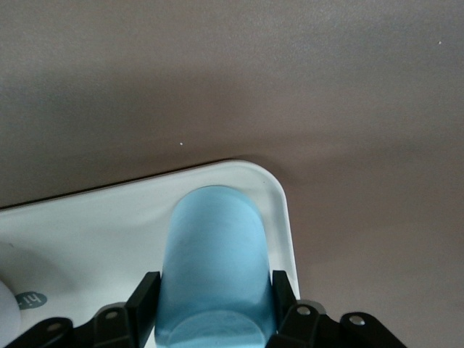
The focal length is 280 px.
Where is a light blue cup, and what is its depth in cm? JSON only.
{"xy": [213, 253], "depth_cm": 13.9}
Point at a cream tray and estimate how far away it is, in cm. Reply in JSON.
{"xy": [87, 232], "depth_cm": 19.4}
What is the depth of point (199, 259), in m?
0.136
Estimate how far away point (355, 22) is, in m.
0.159
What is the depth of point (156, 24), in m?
0.151
